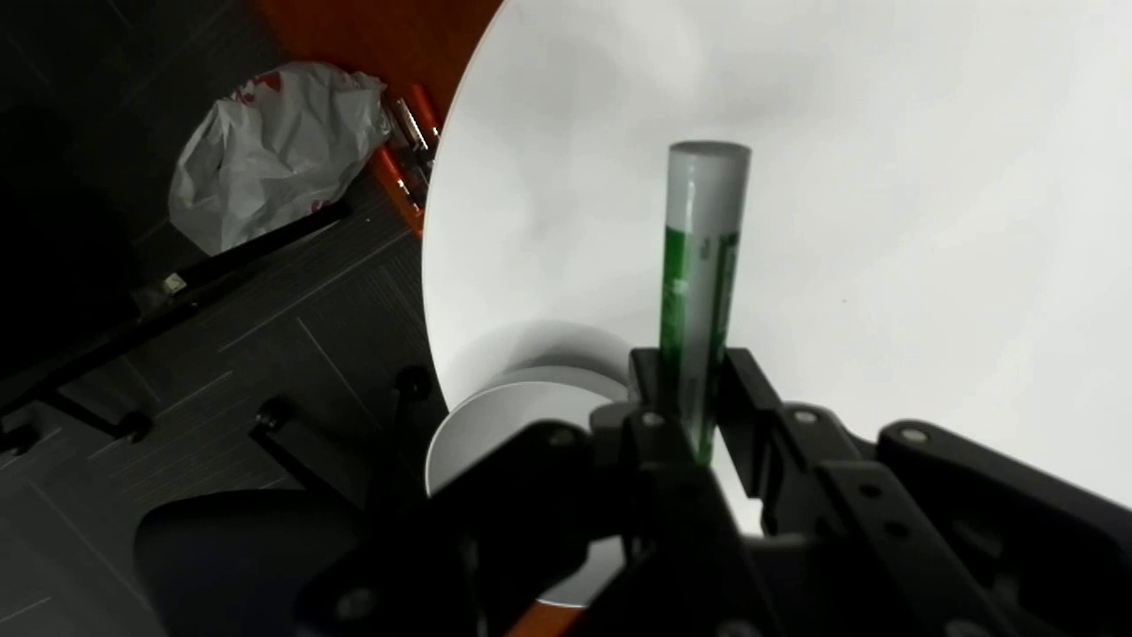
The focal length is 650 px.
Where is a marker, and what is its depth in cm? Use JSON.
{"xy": [705, 203], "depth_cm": 13.6}
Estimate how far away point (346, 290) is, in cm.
135.8
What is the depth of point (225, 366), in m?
1.50
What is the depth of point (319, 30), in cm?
115.2
